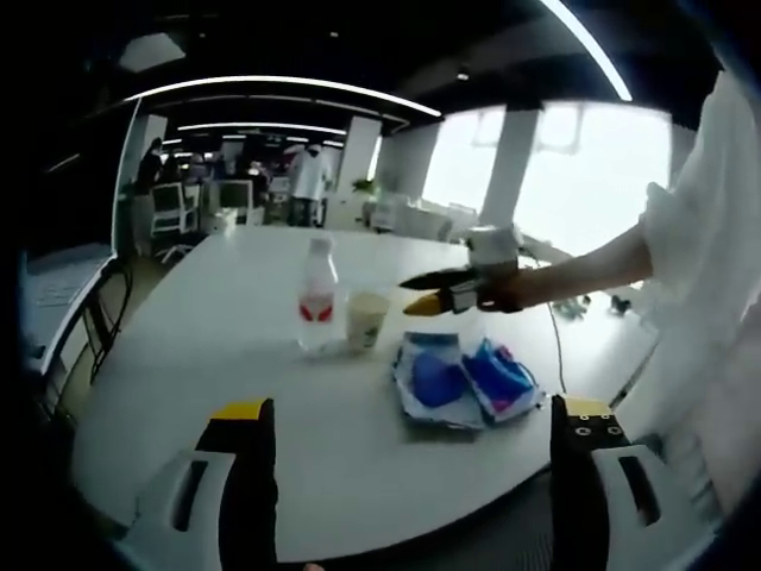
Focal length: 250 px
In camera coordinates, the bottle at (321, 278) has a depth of 31.8 cm.
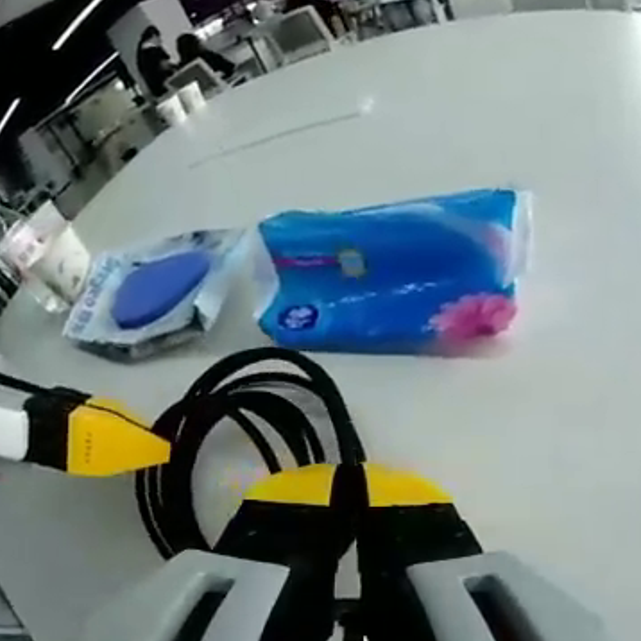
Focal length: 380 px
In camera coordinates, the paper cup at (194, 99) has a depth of 96.1 cm.
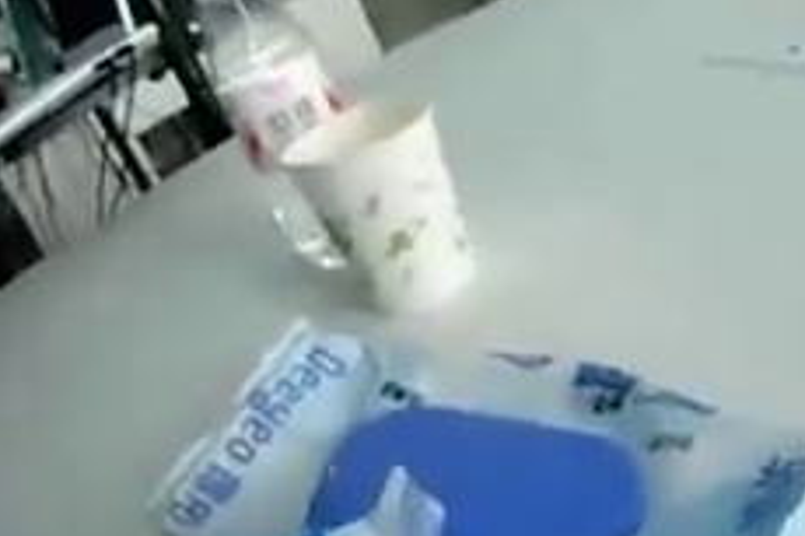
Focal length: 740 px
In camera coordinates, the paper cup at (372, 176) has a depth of 29.0 cm.
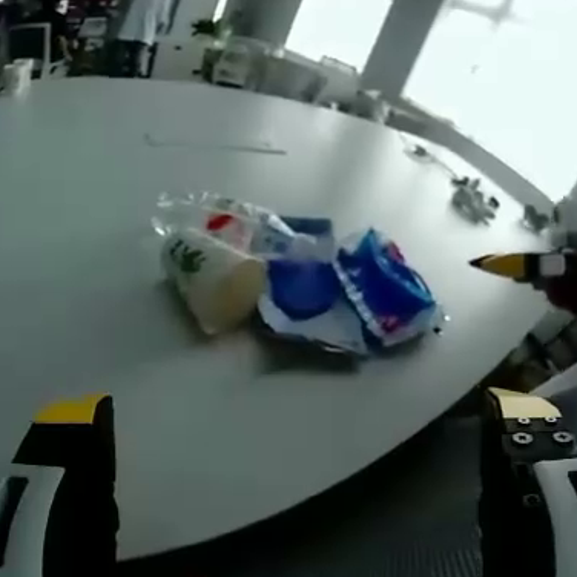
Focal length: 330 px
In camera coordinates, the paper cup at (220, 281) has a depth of 25.0 cm.
